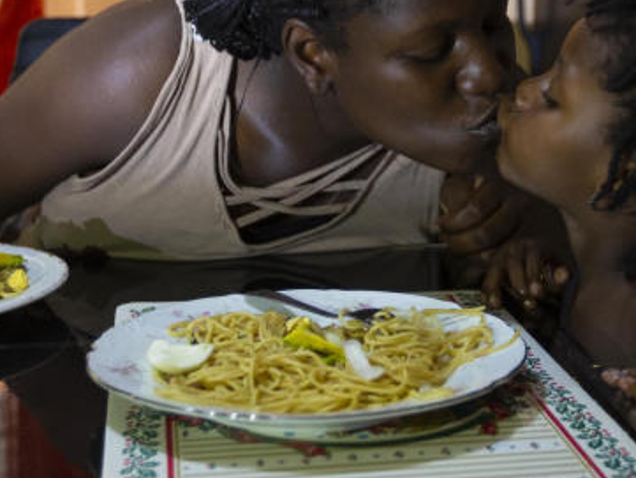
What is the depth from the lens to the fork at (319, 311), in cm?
103.0
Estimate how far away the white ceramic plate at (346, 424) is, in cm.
82.5
